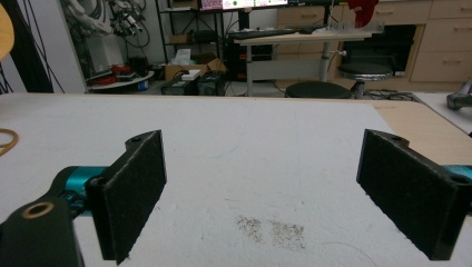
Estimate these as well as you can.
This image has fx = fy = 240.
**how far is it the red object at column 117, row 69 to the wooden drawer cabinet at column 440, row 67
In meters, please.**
The real-world distance between the red object at column 117, row 69 and the wooden drawer cabinet at column 440, row 67 is approximately 3.287 meters.

